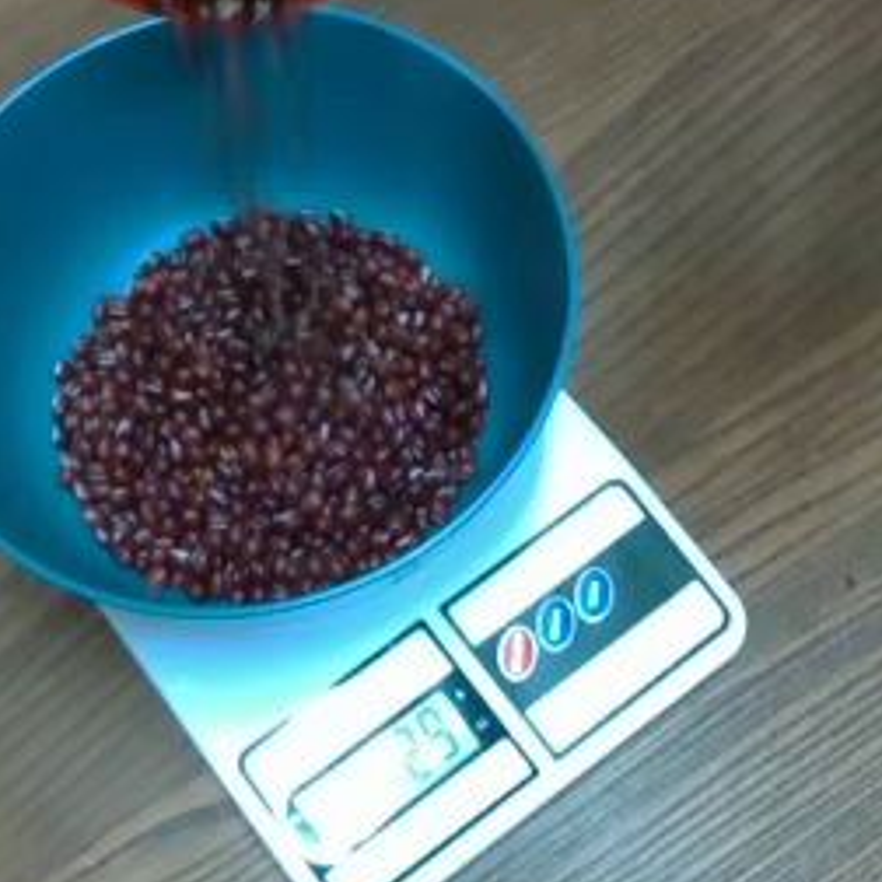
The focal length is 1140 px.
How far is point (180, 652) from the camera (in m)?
0.335
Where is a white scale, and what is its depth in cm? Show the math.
Position in the image: (397, 715)
Edges: (226, 783), (644, 484)
Size in pixels = √((644 - 226)² + (783 - 484)²) = 514 px
True size ≈ 15.2 cm
Distance = focal length · true size / size in pixels = 1140 · 15.2 / 514 = 33.7 cm
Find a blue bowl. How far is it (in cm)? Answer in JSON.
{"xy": [78, 183], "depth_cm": 32.1}
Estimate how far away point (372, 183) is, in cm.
33.6
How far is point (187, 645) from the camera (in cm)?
33.6
